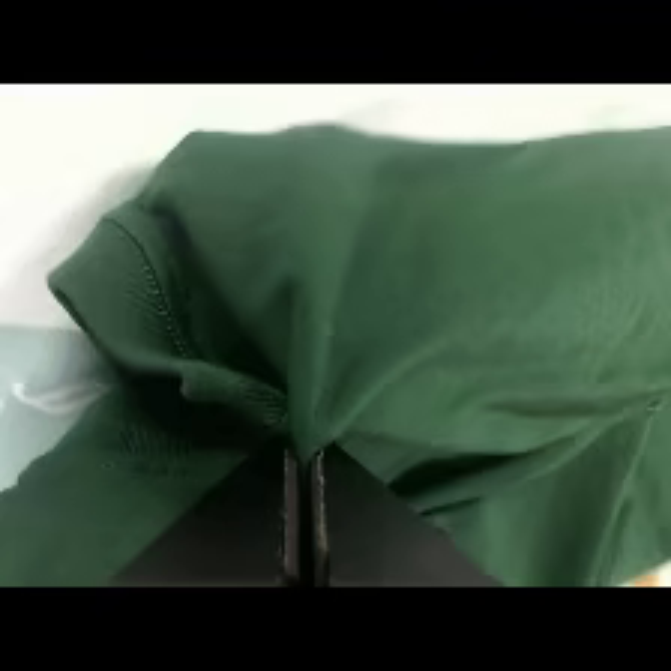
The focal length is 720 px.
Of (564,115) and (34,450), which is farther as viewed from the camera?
(564,115)

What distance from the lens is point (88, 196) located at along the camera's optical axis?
204 millimetres

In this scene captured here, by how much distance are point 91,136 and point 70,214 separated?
0.023 m

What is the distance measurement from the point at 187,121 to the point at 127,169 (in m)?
0.026

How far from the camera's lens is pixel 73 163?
0.657 feet

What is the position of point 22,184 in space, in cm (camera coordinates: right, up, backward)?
(-7.7, 4.4, -19.2)

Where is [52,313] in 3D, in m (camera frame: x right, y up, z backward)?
(-0.073, 0.010, -0.201)

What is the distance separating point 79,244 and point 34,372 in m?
0.038

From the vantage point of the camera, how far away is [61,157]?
0.649 ft

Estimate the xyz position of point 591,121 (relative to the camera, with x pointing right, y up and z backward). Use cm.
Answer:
(13.8, 11.2, -35.7)

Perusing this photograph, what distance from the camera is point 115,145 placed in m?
0.207

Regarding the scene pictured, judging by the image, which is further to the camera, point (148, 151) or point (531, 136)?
point (531, 136)

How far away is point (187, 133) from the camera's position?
22.0 cm

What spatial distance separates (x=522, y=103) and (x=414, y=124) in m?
0.070

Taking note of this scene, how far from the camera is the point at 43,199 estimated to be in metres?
0.196

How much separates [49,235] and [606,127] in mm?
287

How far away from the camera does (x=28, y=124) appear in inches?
7.54

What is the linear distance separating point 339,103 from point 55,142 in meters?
0.106

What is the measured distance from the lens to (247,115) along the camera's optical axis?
0.768ft

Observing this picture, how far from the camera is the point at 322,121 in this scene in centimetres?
25.4
